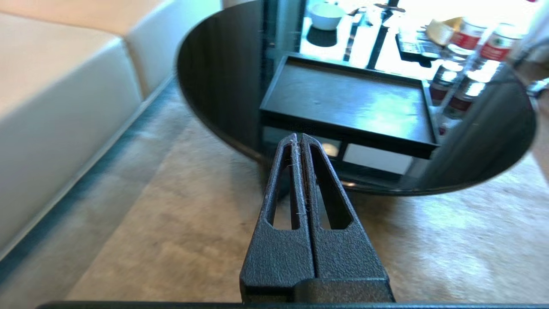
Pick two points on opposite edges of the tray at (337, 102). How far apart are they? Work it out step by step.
Real span ≈ 36.4 cm
Endpoints: (268, 89), (431, 121)
Span in pixels = √((431 − 268)² + (121 − 89)²) = 166 px
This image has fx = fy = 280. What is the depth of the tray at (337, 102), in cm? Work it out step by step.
Depth = focal length × real span / span in pixels = 280 × 36.4 / 166 = 61.4 cm
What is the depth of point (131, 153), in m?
1.093
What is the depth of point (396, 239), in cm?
89.9
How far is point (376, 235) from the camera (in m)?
0.903
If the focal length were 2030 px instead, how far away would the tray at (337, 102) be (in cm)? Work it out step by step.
Depth = focal length × real span / span in pixels = 2030 × 36.4 / 166 = 445.1 cm
